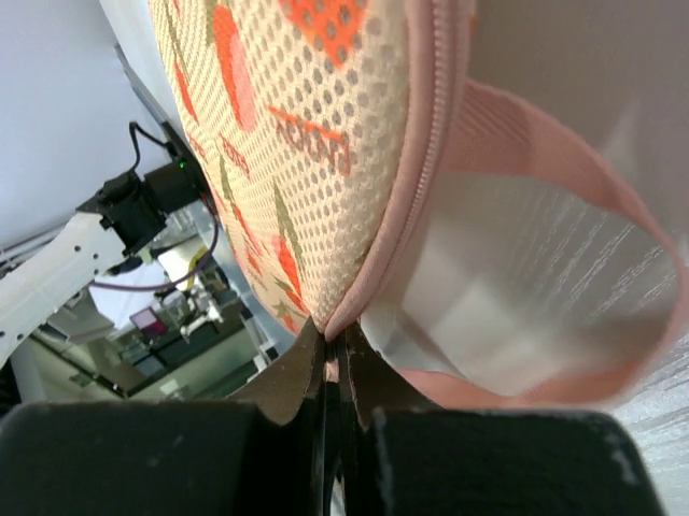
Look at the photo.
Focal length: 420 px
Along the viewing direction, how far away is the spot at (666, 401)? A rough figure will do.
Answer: Approx. 4 in.
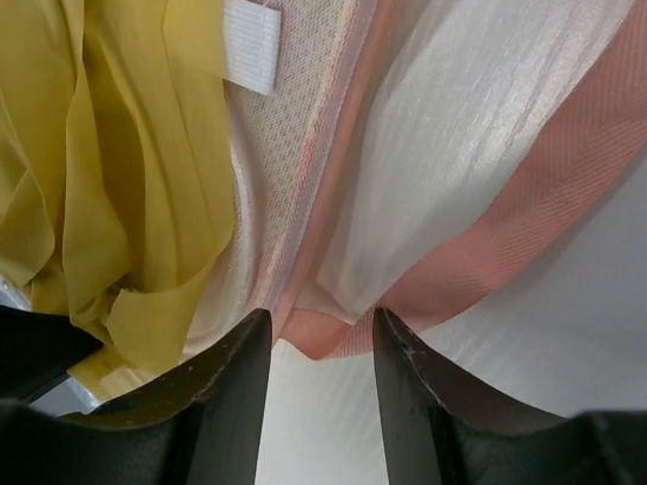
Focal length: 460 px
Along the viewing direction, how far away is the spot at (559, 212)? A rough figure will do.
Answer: Approx. 4 in.
